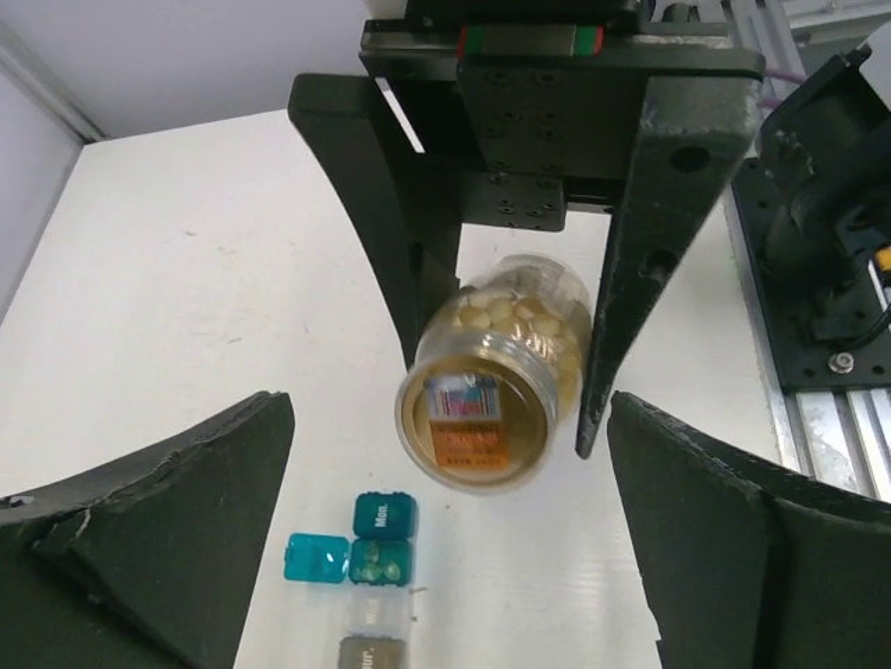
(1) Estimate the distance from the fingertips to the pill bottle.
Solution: about 0.025 m
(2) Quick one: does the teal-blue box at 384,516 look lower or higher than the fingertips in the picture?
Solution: lower
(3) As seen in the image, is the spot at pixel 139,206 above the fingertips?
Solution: yes
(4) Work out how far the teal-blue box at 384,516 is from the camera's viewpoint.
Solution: about 0.358 m
